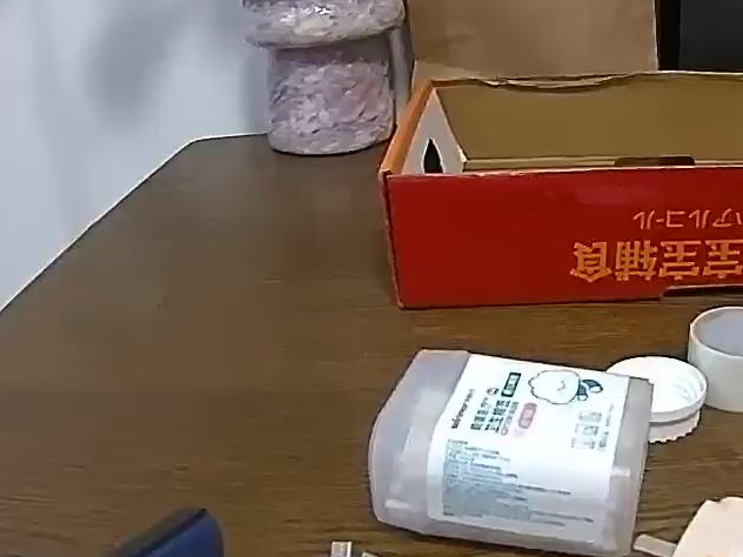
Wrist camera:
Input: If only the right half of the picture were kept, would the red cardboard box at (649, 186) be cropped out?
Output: no
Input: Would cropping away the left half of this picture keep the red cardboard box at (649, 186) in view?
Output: yes
